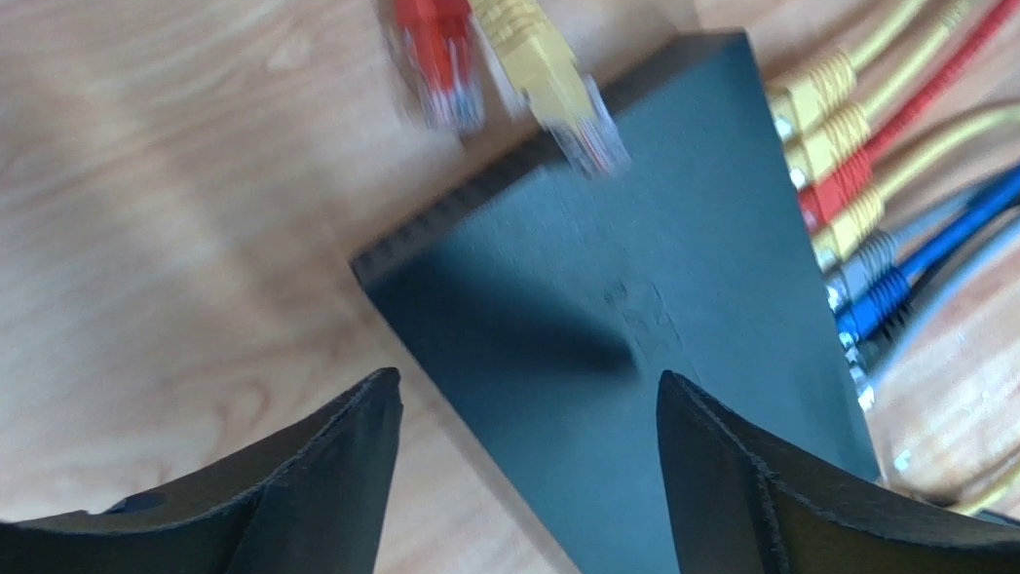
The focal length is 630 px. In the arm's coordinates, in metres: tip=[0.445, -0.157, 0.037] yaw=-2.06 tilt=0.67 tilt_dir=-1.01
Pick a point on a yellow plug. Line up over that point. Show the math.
Yellow plug: at (533, 50)
Where the gripper would land: (527, 391)
Offset right in the picture ≈ -0.002 m
Offset up in the picture ≈ 0.074 m
Picture right, in the arm's axes = (cos(yaw), sin(yaw)) = (cos(-2.06), sin(-2.06)) = (-0.470, -0.883)
Picture up, in the arm's axes = (-sin(yaw), cos(yaw)) = (0.883, -0.470)
Move = offset right · picture right + offset up · picture up = -0.002 · (-0.470, -0.883) + 0.074 · (0.883, -0.470) = (0.066, -0.033) m
Target = tip + move = (0.445, -0.157) + (0.066, -0.033) = (0.511, -0.190) m
Distance to move = √(0.066² + (-0.033)²) = 0.074 m
Lined up before moving (within 0.02 m)? 0.074 ≥ 0.02, so no
